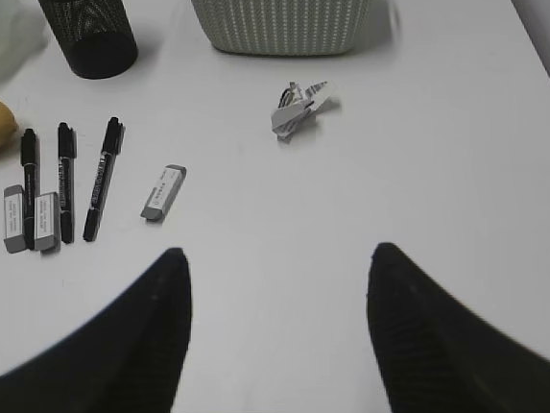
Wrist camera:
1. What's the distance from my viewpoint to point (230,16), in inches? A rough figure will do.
Roughly 19 in from the viewpoint.
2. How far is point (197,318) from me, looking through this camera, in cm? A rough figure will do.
It's roughly 35 cm from the lens.
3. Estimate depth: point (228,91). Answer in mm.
That's 487 mm.
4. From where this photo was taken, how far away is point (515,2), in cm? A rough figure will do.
The camera is 57 cm from point (515,2).
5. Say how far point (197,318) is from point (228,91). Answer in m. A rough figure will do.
Best guess: 0.24 m.
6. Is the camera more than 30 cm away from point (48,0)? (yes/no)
yes
